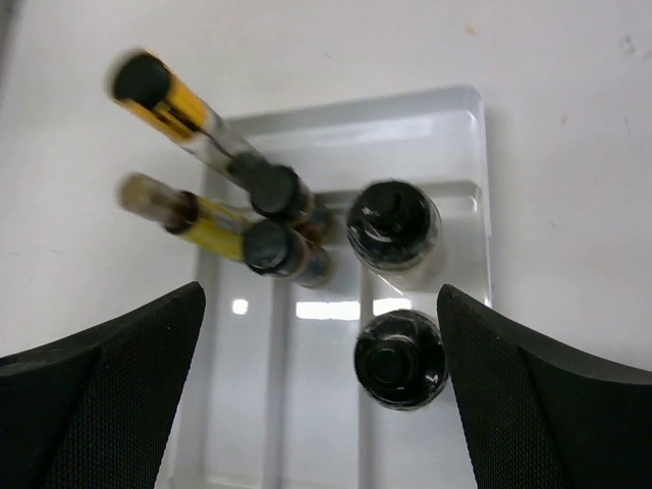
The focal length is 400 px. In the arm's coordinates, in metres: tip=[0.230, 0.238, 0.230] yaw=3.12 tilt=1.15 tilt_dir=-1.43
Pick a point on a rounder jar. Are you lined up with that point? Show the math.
Rounder jar: at (394, 224)
Spot straight below the gripper: (382, 312)
Offset right in the picture ≈ 0.011 m
Offset up in the picture ≈ 0.051 m
Picture right, in the arm's axes = (cos(yaw), sin(yaw)) = (cos(3.12), sin(3.12)) = (-1.000, 0.022)
Picture up, in the arm's axes = (-sin(yaw), cos(yaw)) = (-0.022, -1.000)
Move = offset right · picture right + offset up · picture up = 0.011 · (-1.000, 0.022) + 0.051 · (-0.022, -1.000) = (-0.012, -0.051) m
New position = tip + move = (0.230, 0.238) + (-0.012, -0.051) = (0.218, 0.187) m
Distance to move = √((-0.012)² + (-0.051)²) = 0.052 m
Lined up (within 0.02 m)? 0.052 ≥ 0.02, so no
